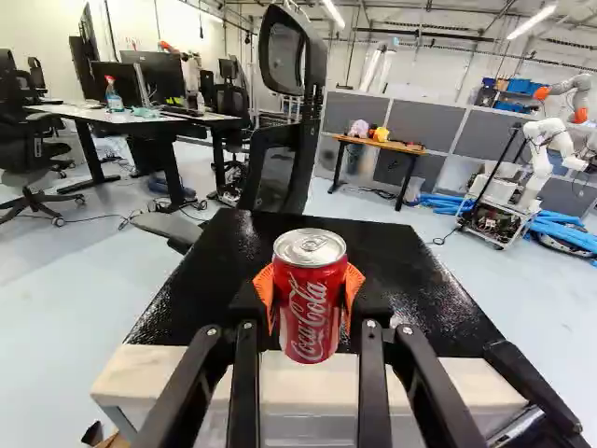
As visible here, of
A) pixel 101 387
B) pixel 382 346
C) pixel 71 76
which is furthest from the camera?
pixel 71 76

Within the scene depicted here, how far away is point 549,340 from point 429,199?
190.8cm

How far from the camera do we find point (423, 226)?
8.022ft

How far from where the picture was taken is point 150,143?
2732mm

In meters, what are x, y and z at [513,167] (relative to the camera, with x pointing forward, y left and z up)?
(2.153, -2.051, 0.666)

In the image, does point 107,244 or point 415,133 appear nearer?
point 107,244

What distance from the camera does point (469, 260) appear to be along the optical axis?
1950 millimetres

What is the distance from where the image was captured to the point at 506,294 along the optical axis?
1620 mm

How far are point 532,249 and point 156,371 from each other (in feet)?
10.571

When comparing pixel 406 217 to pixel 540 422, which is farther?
pixel 406 217

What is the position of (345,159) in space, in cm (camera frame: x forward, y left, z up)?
(315.1, -55.1, 107.2)

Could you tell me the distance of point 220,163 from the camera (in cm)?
226.0

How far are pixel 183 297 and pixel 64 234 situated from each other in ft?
6.726

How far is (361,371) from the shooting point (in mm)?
100

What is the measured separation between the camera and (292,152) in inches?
26.79

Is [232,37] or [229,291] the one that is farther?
[232,37]

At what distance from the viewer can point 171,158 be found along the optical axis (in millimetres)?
1779

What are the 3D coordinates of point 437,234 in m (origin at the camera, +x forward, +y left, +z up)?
(2.307, -1.359, -0.002)

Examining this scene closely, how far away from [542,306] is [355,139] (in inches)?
87.18

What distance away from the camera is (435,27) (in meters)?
5.415

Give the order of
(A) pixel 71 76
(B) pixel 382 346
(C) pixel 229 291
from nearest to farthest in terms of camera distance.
1. (B) pixel 382 346
2. (C) pixel 229 291
3. (A) pixel 71 76

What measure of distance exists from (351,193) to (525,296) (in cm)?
204.7

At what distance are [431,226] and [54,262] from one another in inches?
125.59
